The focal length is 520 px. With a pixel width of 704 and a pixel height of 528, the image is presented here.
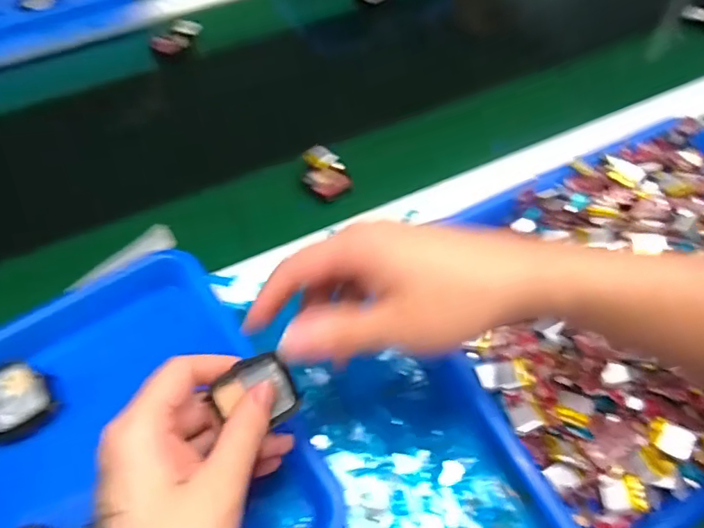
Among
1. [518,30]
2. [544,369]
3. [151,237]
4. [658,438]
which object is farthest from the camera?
[518,30]

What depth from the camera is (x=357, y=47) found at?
812mm

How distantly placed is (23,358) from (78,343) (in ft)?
0.118

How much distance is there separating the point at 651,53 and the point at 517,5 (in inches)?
22.58

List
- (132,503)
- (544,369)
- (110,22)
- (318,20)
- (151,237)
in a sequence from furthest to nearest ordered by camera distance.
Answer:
(318,20)
(110,22)
(151,237)
(544,369)
(132,503)

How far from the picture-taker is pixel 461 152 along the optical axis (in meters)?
1.012

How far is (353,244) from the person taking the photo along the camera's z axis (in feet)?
0.850

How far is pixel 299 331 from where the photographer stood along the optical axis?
245mm

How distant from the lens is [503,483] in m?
0.328

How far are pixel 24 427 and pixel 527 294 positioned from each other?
0.334m

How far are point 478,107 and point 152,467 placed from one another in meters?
0.892

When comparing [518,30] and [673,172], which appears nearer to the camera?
[673,172]

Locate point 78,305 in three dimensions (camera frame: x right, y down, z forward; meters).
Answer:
(-0.192, 0.029, 0.364)

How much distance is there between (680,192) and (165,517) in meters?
0.427

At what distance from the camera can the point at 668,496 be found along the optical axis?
0.309 m

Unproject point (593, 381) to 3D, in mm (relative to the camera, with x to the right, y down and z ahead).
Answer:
(152, 74, 326)

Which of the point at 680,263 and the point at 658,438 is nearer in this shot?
the point at 680,263

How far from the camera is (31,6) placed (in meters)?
0.615

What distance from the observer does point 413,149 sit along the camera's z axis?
1.017m

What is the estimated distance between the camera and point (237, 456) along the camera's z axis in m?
0.247

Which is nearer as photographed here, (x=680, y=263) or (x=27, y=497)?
(x=680, y=263)

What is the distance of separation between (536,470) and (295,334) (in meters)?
0.183

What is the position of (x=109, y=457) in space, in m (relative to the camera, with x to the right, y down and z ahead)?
(-0.109, 0.087, 0.233)
